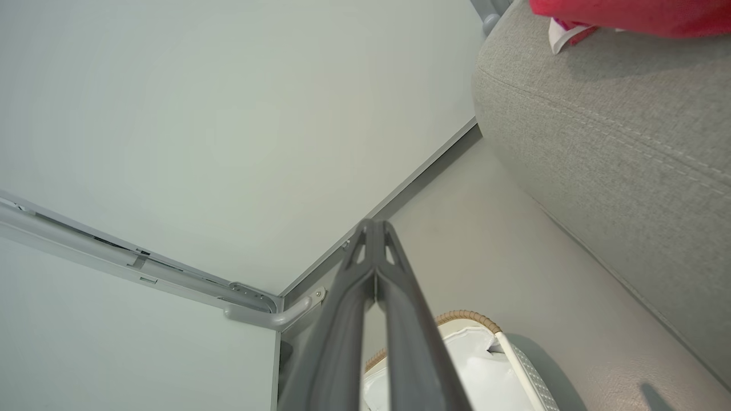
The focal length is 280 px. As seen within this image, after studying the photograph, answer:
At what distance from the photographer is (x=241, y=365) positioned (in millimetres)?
685

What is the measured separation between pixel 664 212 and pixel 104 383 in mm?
803

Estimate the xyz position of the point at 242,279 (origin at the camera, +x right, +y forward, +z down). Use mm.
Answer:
(-383, 866, 235)

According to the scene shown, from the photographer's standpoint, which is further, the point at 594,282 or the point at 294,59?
the point at 294,59

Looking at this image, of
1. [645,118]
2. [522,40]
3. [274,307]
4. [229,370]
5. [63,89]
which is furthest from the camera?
[274,307]

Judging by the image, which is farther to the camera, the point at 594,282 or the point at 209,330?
the point at 209,330

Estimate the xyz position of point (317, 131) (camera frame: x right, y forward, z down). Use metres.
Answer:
(-0.107, 0.629, -0.167)

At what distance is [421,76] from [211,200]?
0.572 meters

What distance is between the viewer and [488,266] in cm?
54.0

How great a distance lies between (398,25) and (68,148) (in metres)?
0.718

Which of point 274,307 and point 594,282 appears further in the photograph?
point 274,307

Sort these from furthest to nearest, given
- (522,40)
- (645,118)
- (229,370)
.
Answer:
1. (229,370)
2. (522,40)
3. (645,118)

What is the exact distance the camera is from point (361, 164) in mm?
699

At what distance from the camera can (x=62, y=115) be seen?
1.677ft

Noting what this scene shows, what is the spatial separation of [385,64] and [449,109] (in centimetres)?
18.5

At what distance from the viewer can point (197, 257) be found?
2.567ft

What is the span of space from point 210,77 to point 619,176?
2.057 feet

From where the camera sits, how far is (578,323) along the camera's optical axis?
0.393m

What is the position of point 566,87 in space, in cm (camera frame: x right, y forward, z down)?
(15.9, 21.5, -9.3)

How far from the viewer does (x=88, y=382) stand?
0.467m

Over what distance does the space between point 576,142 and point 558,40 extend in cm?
8.5

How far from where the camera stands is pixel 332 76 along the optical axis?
22.34 inches

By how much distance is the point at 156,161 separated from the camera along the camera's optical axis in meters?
0.603
